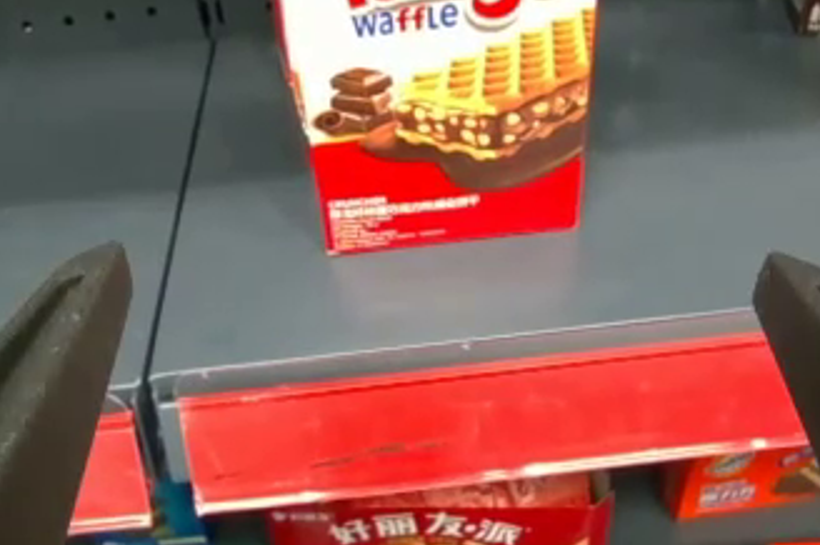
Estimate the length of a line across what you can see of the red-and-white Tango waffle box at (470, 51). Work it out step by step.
Physical size ≈ 10.6 cm
Endpoints: (283, 51), (593, 51)
Size in the image = 593 - 283 = 310 px
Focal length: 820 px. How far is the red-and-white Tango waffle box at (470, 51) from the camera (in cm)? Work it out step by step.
Distance from the camera = focal length · physical size / size in the image = 820 · 10.6 / 310 = 28.0 cm
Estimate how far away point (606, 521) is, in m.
0.59
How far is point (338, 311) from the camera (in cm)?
28.8
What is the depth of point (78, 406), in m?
0.10
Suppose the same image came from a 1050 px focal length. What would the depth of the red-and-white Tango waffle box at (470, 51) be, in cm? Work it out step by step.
Distance from the camera = focal length · physical size / size in the image = 1050 · 10.6 / 310 = 35.9 cm
